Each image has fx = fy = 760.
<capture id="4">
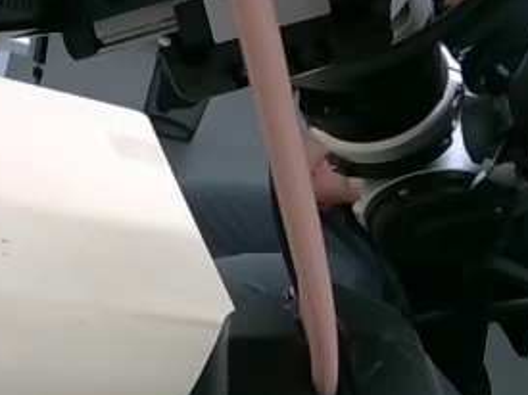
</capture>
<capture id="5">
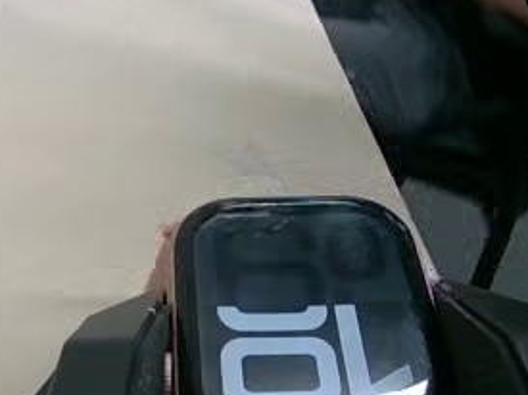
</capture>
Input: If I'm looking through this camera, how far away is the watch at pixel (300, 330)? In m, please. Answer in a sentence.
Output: The estimated depth of the watch at pixel (300, 330) from the camera is 0.092 metres.
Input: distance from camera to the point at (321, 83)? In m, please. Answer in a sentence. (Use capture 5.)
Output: The point at (321, 83) lies at roughly 0.357 metres from the camera.
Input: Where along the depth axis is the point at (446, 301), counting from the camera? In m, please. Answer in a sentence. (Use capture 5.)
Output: Seen from the camera, the point at (446, 301) lies at a depth of 0.096 metres.
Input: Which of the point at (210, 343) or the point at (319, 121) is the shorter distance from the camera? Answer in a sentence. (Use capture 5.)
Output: Of the point at (210, 343) and the point at (319, 121), the shallower in depth is the point at (210, 343).
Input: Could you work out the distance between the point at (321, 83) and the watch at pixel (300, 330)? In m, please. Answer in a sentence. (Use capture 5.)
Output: The watch at pixel (300, 330) lies at a distance from the point at (321, 83) of about 0.275 metres.
